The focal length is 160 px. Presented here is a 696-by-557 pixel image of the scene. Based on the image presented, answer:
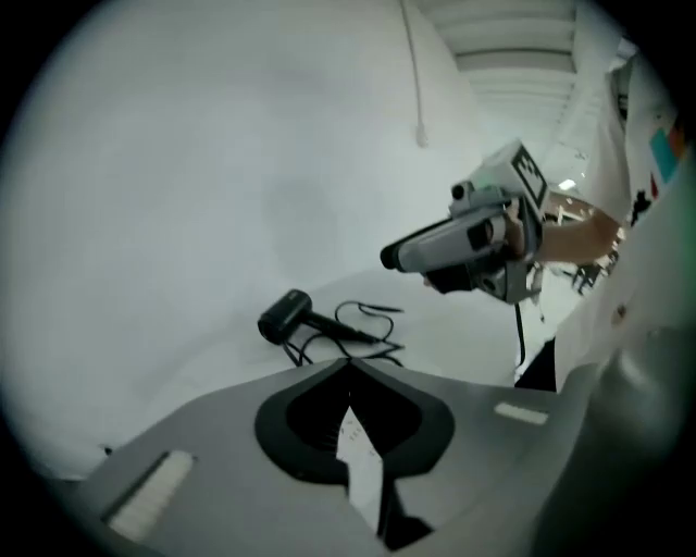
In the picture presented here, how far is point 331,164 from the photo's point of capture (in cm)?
40.0

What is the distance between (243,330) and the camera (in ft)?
1.201

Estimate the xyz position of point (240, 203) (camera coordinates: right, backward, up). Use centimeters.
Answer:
(-23.2, -29.8, 15.6)

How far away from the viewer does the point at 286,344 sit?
325mm

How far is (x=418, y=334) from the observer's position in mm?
343

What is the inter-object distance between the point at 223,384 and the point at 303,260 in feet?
1.174

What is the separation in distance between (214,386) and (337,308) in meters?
0.334

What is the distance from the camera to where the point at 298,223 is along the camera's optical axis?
1.335ft

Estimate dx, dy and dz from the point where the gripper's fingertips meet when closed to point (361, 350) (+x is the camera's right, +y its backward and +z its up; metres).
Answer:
(0.017, -0.201, -0.095)

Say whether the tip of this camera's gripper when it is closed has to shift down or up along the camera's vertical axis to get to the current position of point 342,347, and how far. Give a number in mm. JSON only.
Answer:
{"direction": "down", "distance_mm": 90}

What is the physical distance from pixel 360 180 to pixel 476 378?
59.3 centimetres

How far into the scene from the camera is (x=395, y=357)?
0.976ft

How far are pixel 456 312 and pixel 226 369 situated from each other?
1.874ft

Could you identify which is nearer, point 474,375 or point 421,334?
point 474,375

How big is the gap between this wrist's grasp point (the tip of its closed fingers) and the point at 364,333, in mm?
233

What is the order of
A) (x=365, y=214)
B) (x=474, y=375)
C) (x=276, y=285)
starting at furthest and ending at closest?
(x=365, y=214) > (x=276, y=285) > (x=474, y=375)

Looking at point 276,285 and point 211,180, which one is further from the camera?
point 276,285

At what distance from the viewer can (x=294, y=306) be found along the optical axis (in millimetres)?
339

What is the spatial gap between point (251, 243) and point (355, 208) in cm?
32.8

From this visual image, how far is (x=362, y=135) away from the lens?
0.422 m

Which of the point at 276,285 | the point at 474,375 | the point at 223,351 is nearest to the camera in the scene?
the point at 474,375

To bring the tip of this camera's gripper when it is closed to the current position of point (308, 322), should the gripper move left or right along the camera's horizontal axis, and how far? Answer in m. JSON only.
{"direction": "left", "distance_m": 0.098}

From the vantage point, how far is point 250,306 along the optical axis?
393 millimetres

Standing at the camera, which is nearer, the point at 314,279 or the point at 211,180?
the point at 211,180

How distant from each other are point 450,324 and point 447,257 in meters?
0.337

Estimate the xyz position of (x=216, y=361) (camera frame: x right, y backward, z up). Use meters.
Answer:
(-0.296, -0.285, -0.191)

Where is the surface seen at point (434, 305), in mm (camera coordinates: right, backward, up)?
(240, -429, -81)
